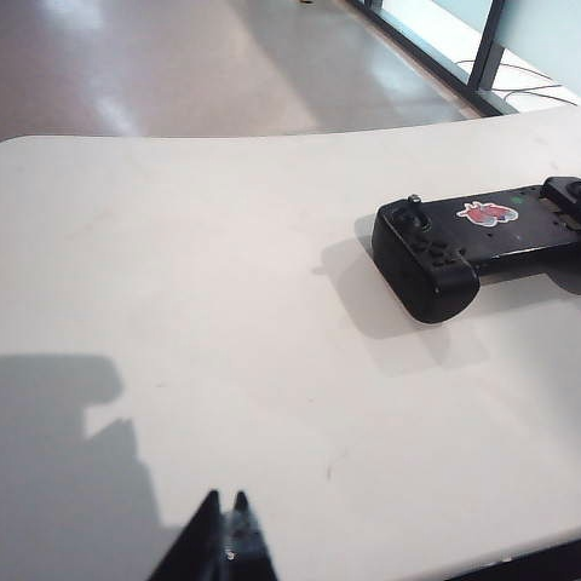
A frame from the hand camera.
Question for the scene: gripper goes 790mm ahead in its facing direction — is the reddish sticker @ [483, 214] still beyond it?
no
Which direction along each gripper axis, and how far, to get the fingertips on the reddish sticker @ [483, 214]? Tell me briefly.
Go 0.176m to the right, 0.085m down and 0.366m forward.
